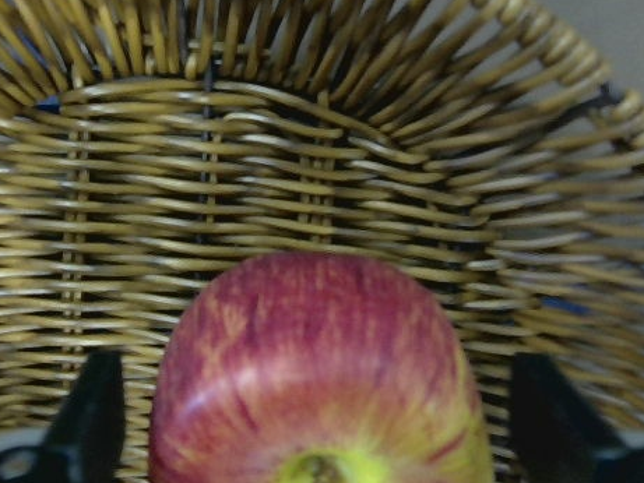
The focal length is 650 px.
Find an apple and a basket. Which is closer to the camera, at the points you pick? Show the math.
Apple: pixel (316, 376), depth ≈ 10.5 cm
Basket: pixel (80, 102), depth ≈ 16.1 cm
Depths: 10.5 < 16.1
Closer to the camera: apple
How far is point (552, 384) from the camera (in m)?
0.129
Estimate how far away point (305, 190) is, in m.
0.161
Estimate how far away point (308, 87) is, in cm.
16.2
